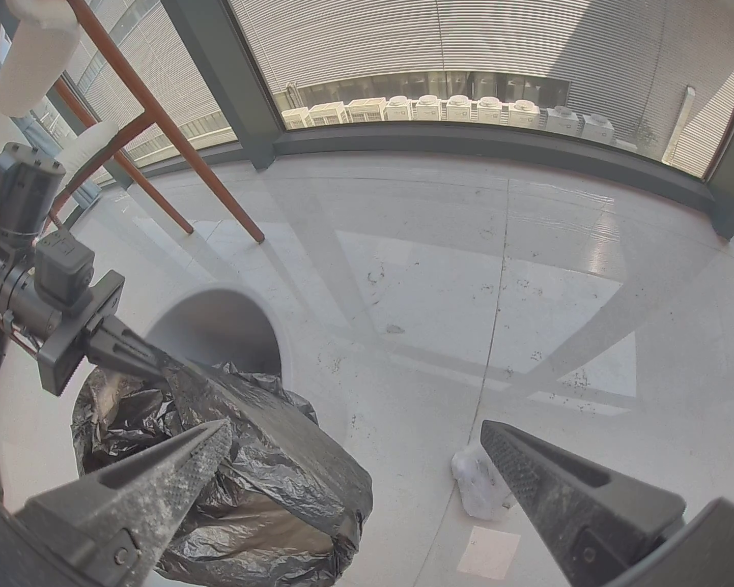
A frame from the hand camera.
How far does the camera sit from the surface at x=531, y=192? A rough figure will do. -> The picture puts the surface at x=531, y=192 at a depth of 53 cm.
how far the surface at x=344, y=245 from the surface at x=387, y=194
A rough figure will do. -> distance from the surface at x=344, y=245 to the surface at x=387, y=194 is roughly 18 cm
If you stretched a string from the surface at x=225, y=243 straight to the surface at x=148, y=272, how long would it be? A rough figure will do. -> Taking depth into account, the surface at x=225, y=243 and the surface at x=148, y=272 are 34 cm apart.
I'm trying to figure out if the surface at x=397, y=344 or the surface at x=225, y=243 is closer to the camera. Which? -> The surface at x=397, y=344 and the surface at x=225, y=243 differ in depth, and the closer of them is the surface at x=397, y=344.
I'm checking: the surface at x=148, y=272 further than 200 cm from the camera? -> no
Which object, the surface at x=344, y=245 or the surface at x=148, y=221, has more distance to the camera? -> From the camera's viewpoint, the farther of the surface at x=344, y=245 and the surface at x=148, y=221 is the surface at x=148, y=221.
